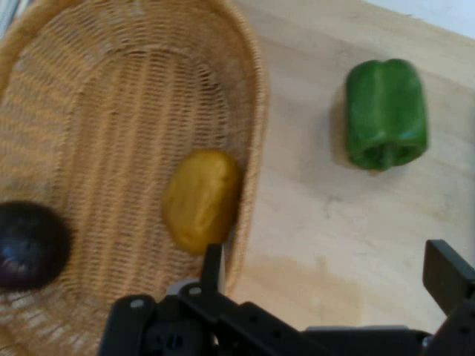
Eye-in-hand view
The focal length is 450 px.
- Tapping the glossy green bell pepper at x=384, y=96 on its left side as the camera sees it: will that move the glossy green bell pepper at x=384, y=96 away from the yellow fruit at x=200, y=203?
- yes
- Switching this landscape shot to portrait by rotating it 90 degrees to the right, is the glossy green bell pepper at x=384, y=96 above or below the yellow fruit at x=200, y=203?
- below
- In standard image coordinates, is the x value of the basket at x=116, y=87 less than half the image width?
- yes
